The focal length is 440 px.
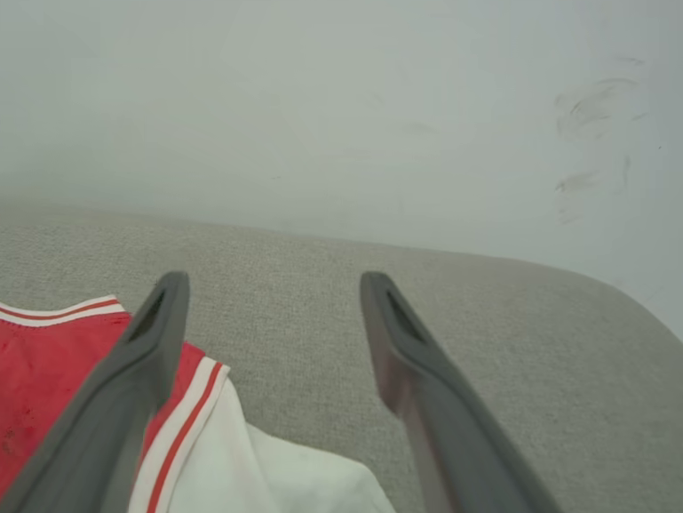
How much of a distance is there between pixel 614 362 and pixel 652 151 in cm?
36.2

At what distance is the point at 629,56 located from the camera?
20.28 inches

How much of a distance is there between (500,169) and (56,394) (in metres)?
0.536

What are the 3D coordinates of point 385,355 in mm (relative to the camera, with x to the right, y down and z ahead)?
(8, 19, 88)

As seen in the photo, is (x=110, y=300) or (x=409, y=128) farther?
(x=409, y=128)

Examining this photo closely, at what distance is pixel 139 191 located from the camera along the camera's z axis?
573 millimetres

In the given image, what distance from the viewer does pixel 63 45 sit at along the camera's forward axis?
18.68 inches

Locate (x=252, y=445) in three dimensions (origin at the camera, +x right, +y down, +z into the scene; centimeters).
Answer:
(-4.2, 9.1, 20.3)

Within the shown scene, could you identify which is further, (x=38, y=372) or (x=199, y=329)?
(x=199, y=329)

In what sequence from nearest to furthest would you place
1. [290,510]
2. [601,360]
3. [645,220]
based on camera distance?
[290,510] → [601,360] → [645,220]

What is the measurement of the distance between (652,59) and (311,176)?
394 millimetres

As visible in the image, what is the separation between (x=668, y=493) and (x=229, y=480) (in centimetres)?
22.1

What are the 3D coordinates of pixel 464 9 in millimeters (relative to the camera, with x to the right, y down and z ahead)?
(129, -262, 483)

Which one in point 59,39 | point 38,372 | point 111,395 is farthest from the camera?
point 59,39

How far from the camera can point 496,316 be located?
1.128 feet

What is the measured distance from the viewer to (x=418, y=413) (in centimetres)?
7.7

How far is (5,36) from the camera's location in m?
0.466

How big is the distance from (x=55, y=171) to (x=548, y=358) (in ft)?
2.025

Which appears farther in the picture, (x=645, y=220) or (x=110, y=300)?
(x=645, y=220)

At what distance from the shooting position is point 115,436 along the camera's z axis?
0.065 m

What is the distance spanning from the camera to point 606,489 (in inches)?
9.16

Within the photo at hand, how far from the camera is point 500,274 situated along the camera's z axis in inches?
16.21

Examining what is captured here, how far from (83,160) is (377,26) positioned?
41.2cm
